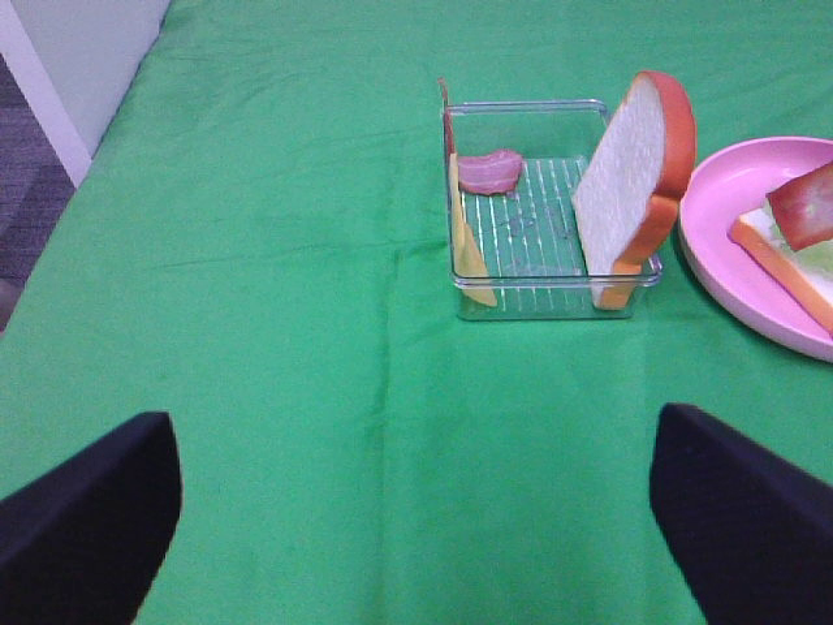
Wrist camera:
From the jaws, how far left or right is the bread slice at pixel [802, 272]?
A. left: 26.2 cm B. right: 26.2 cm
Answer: B
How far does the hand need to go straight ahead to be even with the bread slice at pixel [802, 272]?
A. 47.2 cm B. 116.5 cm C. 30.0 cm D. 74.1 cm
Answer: C
